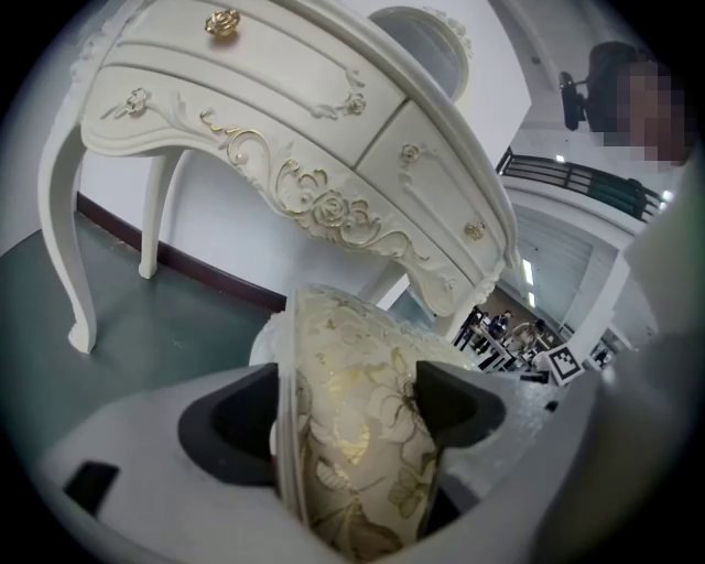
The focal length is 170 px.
Given point (315, 252) and point (377, 213), return the one farther from the camera.
Answer:
point (315, 252)
Looking from the camera, how much further away is point (382, 248) than point (306, 144)? In cm, please. Roughly is fine. Number only.
Answer:
8
How far is it from point (445, 372) over to point (306, 144)? In cm, please. Roughly is fine. Number only.
Answer:
21
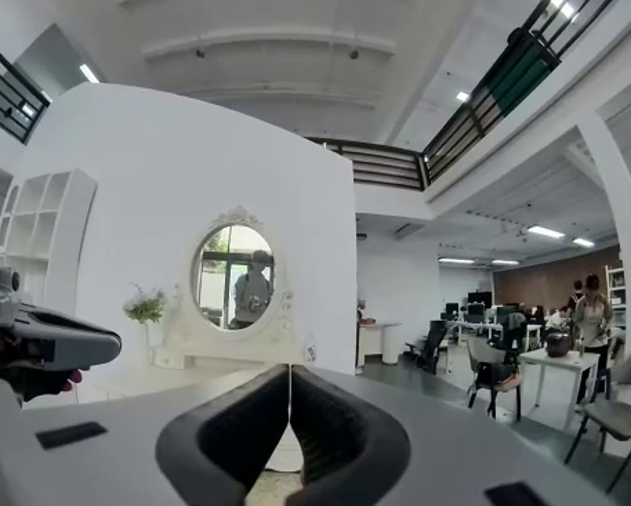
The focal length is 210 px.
Given point (214, 315) and point (311, 108), return the one farther from the camera.
Answer:
point (311, 108)
Looking from the camera, how much further away is point (452, 332) than point (463, 126)? In cm, please. Roughly is fine. Number only.
Answer:
256
How far is it from point (181, 104) over to point (311, 108)? In cm, please. Roughly is fine. Number only.
Answer:
443
